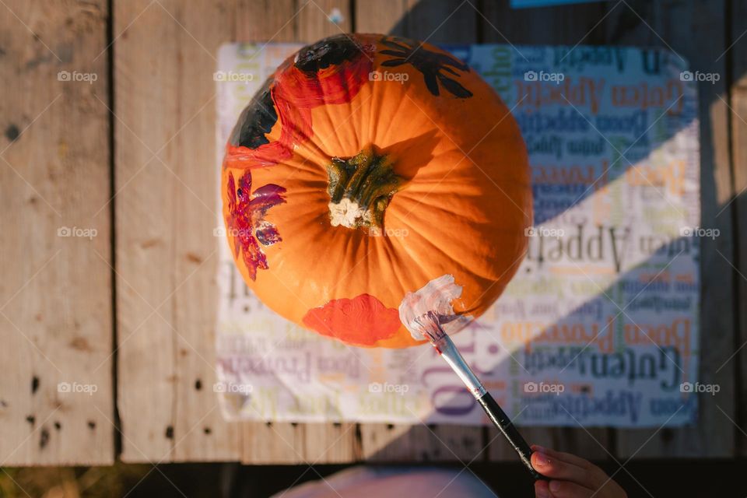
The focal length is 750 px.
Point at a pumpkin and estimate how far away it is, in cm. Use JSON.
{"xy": [375, 188], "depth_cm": 52.4}
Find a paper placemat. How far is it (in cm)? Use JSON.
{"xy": [563, 289], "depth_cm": 72.4}
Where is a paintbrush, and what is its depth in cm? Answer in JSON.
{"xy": [475, 386], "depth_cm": 58.4}
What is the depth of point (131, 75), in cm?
74.5
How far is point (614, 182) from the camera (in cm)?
72.5
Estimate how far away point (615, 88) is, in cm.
72.9
